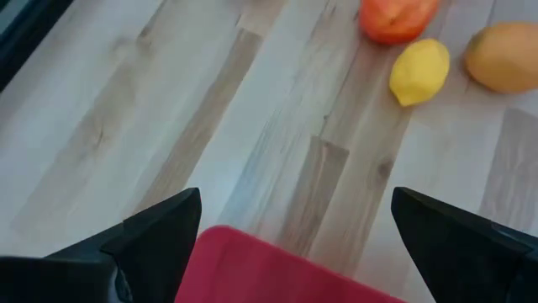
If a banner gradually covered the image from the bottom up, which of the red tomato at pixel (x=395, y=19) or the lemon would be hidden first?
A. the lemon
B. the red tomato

A.

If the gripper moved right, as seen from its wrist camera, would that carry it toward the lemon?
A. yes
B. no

A.

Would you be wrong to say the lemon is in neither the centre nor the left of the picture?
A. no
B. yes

A.

